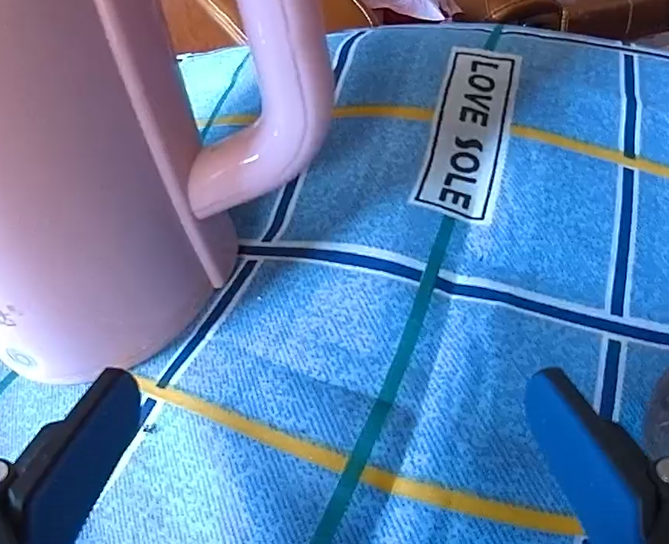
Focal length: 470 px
Which one is closer to the lens, the point at [625, 69] or the point at [506, 424], in this image? -> point at [506, 424]
Which one is closer up, the point at [273, 259] or the point at [492, 379]? -> point at [492, 379]
Give me the depth of the point at [280, 388]. (Unit: inches) Roughly is fine. -> 6
In this picture, how far from the camera is the point at [34, 355]? (Unit: inches) Roughly is fine. -> 6
